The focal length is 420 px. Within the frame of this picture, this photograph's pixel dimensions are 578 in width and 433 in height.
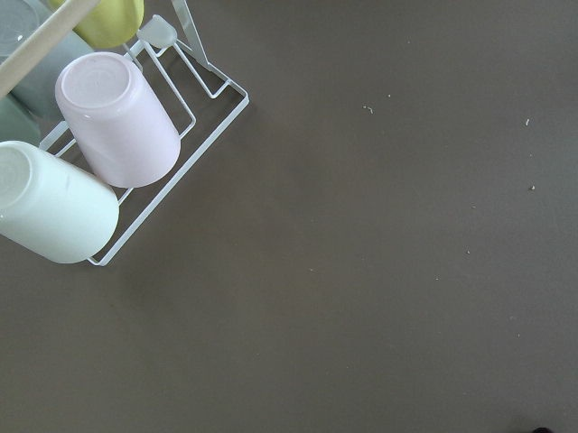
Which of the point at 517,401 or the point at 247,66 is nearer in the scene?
the point at 517,401

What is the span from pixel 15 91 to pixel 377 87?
329mm

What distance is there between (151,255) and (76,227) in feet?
0.396

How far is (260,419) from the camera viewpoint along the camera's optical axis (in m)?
0.384

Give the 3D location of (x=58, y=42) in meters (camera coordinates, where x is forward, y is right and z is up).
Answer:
(0.271, -0.150, 0.114)

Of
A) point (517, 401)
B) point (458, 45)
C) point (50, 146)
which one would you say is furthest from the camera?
point (458, 45)

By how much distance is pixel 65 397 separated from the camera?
1.268 ft

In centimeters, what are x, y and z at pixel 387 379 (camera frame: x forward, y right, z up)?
(39.1, 9.2, -15.0)

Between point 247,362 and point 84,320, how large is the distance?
16.0cm

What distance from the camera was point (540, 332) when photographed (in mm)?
400

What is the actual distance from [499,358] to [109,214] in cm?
36.9

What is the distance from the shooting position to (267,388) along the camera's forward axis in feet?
1.276

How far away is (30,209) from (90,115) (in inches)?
2.75

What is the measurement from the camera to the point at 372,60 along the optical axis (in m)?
0.451

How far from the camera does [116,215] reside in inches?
13.03

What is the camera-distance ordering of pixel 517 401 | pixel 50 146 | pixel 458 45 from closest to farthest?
1. pixel 517 401
2. pixel 50 146
3. pixel 458 45

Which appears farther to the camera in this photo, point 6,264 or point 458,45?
point 458,45

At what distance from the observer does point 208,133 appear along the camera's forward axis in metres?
0.433

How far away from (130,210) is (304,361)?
22.5cm

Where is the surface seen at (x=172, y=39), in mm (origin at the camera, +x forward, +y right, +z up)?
(281, -78, 120)

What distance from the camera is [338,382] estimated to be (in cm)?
39.0

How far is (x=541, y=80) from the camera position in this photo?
448mm
